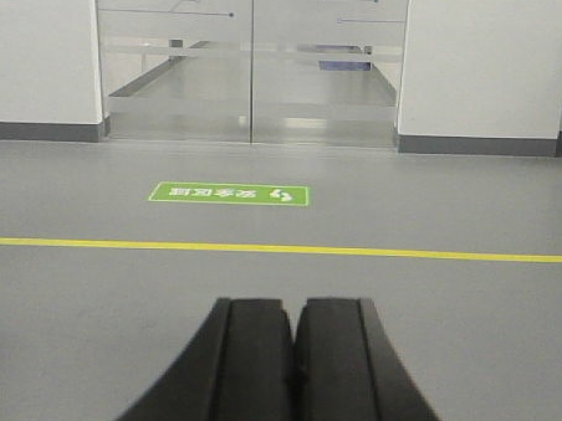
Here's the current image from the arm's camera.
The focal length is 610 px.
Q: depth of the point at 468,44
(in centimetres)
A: about 348.9cm
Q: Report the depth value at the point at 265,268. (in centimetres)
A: about 220.7cm
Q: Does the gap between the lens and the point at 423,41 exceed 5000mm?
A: no
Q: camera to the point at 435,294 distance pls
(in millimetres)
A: about 2066mm
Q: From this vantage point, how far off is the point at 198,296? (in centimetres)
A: about 201.3cm
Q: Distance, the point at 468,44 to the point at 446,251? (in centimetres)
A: about 164.9cm
